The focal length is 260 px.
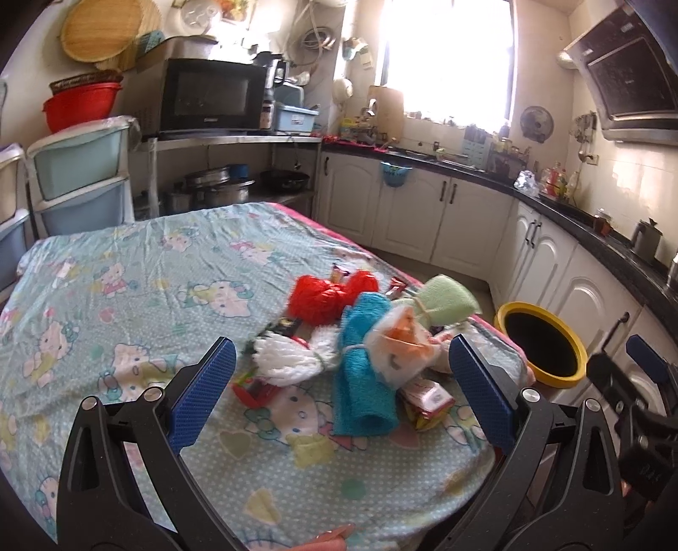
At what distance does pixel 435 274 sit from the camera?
1678 millimetres

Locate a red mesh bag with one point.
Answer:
[326,292]

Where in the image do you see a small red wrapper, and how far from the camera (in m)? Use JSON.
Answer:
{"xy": [250, 390], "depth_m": 0.206}

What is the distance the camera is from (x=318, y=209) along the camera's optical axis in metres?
1.787

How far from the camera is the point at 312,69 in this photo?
4.960 ft

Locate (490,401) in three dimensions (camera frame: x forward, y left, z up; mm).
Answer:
(69, -51, -44)

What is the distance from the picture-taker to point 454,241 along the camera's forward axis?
1532 millimetres

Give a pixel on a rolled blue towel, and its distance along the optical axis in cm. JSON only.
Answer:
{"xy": [365, 377], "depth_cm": 22.4}

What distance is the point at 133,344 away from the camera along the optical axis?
0.238m

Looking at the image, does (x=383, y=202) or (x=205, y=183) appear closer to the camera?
(x=205, y=183)

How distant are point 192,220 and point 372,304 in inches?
20.67

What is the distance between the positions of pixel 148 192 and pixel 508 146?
7.119 feet

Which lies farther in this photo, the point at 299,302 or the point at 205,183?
the point at 205,183

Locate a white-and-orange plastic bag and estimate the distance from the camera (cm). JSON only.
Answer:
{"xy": [403, 347], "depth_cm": 20.7}

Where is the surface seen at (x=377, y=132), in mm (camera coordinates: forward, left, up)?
(1805, -302, 1061)

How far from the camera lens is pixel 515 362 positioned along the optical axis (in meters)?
0.302

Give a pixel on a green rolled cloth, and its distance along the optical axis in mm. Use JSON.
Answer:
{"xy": [445, 301], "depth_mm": 316}

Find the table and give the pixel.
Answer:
[106, 271]

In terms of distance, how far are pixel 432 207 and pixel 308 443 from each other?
1530 millimetres

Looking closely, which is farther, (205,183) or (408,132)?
(408,132)

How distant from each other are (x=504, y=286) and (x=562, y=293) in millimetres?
619

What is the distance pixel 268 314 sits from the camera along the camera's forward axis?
1.120 ft

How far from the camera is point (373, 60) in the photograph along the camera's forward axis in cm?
163.2
